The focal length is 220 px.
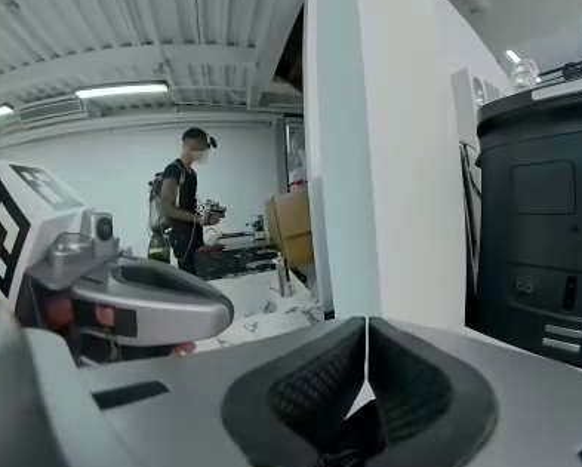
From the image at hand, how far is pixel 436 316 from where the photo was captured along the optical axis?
1.232ft

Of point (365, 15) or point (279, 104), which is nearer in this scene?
point (365, 15)

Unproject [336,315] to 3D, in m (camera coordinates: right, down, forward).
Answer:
(0.106, 0.205, 0.544)

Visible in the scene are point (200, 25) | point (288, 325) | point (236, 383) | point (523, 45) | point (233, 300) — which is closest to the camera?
point (236, 383)

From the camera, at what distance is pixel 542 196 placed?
287 millimetres

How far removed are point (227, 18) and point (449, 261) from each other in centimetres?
270.7

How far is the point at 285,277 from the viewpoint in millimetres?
835

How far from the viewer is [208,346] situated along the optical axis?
585 mm

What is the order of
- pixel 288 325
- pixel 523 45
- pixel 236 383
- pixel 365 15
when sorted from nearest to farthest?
pixel 236 383 → pixel 365 15 → pixel 288 325 → pixel 523 45

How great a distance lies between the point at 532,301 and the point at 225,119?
13.225 feet

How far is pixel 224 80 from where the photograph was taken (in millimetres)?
2808

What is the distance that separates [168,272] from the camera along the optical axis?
0.194m

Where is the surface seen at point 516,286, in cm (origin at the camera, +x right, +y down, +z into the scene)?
(55.5, 16.3, 38.1)

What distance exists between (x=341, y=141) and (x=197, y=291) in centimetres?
34.4

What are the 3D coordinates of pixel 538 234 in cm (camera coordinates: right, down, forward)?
(55.5, 2.3, 31.1)

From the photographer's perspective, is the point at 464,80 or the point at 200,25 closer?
the point at 464,80

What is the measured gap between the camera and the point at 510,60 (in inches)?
103.80

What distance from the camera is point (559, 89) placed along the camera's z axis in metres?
0.168

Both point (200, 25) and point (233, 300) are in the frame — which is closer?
point (233, 300)

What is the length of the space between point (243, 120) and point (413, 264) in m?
3.752

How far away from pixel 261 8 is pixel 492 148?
7.693ft

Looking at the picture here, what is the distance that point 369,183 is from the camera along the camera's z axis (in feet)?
1.041

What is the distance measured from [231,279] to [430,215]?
0.868m
